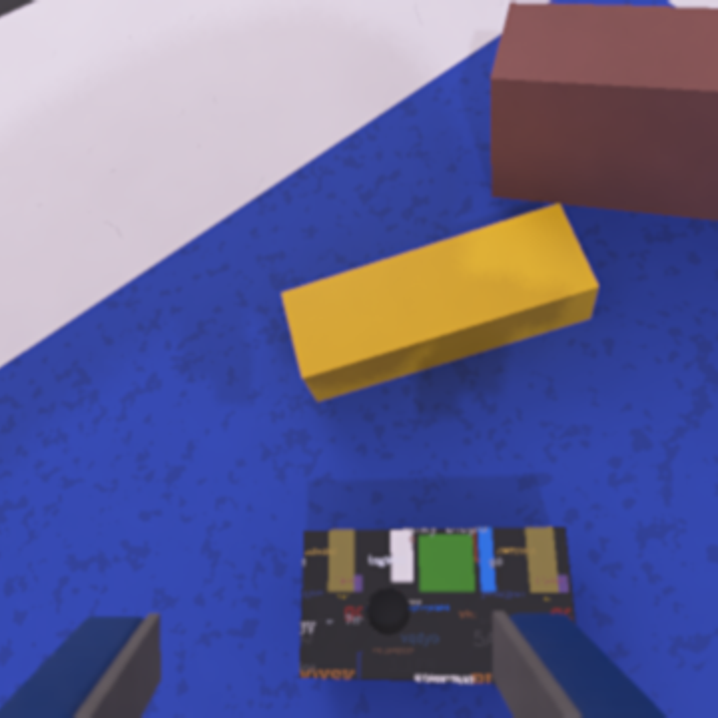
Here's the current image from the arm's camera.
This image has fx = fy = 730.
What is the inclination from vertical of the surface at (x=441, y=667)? Around 90°
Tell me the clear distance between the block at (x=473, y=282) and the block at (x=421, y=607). Around 0.058 metres
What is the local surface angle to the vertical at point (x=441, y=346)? Around 1°
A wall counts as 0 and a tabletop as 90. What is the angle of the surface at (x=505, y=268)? Around 90°
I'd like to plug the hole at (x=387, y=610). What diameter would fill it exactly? Around 0.014 metres
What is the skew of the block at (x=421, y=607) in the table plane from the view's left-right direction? Around 0°
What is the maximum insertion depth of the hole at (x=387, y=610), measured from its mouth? Around 0.005 metres
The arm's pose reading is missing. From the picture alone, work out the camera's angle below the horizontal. Around 65°
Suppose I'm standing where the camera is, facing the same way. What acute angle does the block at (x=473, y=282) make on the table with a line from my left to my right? Around 15°
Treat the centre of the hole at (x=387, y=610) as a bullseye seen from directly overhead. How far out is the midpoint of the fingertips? Around 0.014 metres
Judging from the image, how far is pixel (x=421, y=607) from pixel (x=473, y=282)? Around 0.119 metres
